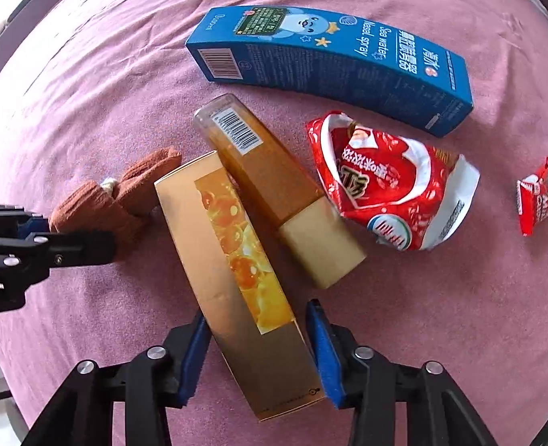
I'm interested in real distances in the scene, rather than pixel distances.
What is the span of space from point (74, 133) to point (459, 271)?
33.3 centimetres

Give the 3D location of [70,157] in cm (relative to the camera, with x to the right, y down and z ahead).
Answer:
(-18.8, -6.7, 16.7)

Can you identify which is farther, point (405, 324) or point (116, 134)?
point (116, 134)

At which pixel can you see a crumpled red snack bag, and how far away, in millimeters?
(389, 187), 98 millimeters

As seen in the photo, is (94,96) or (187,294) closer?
(187,294)

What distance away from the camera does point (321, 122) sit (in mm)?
111

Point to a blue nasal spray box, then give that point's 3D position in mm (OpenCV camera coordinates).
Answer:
(333, 62), at (32, -85, 109)

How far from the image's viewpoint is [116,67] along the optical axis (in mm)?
182

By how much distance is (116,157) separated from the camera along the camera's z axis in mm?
158

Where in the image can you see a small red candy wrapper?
[541, 195]

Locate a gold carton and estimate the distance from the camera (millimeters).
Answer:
[240, 280], 95 millimeters

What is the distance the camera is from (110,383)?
0.181 ft

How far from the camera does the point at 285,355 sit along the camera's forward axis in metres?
0.089

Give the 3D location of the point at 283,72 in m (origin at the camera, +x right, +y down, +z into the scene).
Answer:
(0.007, -0.091, 0.129)

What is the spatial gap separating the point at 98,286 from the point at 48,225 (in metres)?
0.063

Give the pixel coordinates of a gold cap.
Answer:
(322,243)

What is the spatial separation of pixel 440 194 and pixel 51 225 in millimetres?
192

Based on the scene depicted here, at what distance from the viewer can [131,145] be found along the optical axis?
0.158 metres

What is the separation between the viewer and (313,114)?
144 millimetres

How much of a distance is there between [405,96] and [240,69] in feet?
0.328

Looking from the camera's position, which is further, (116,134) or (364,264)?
(116,134)

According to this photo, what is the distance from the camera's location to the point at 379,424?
0.042 metres
